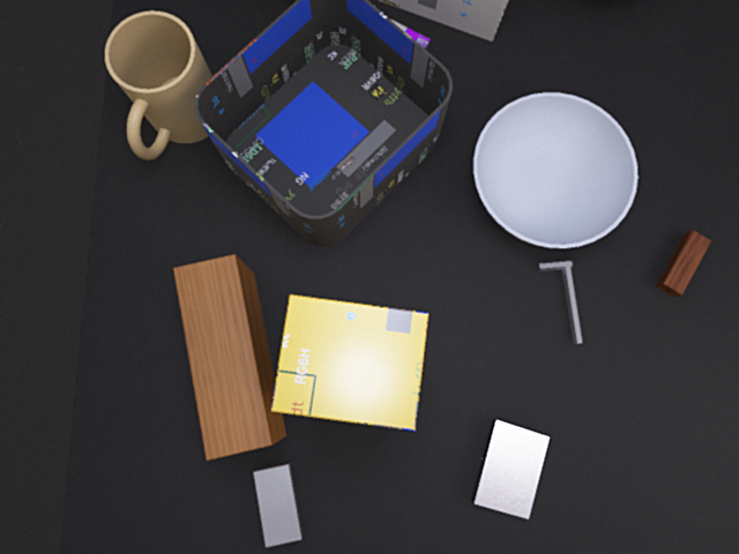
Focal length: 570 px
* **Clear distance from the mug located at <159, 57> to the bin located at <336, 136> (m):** 0.014 m
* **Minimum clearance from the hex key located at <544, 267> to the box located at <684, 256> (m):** 0.073 m
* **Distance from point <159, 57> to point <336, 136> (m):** 0.170 m
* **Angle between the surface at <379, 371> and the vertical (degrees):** 90 deg
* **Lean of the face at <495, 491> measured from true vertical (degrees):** 73 deg
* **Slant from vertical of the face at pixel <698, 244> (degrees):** 90 deg
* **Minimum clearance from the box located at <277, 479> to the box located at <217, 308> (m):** 0.021 m
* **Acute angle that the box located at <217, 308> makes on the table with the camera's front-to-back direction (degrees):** 14 deg
